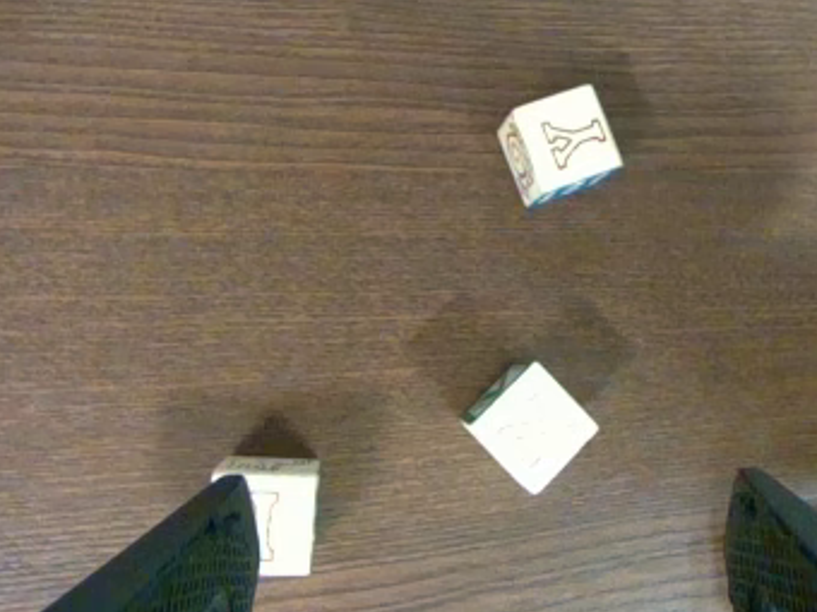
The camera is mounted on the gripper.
Operator: Which is safer from a crop that removes the top part of the photo, the blank-topped block @ (532, 423) or the blue-edged block @ (563, 147)?
Robot: The blank-topped block
Operator: Suppose a toy car drives from the blank-topped block @ (532, 423) straight to the photo's left side. Does it have to cross the middle of the photo?
Robot: Yes
Operator: If you read the image row by row starting at the bottom edge, which of the blue-edged block @ (563, 147) or the blank-topped block @ (532, 423) comes up first?
Robot: The blank-topped block
